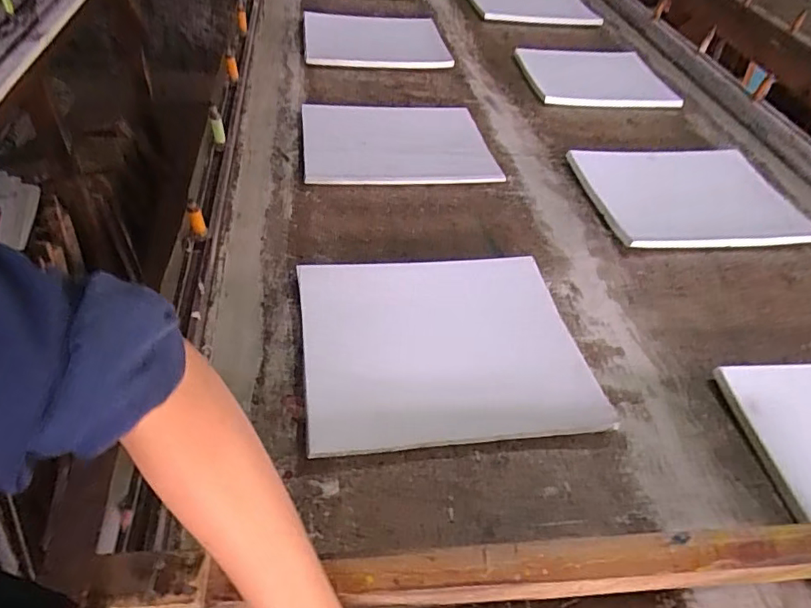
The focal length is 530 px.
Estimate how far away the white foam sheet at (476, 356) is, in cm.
52.4
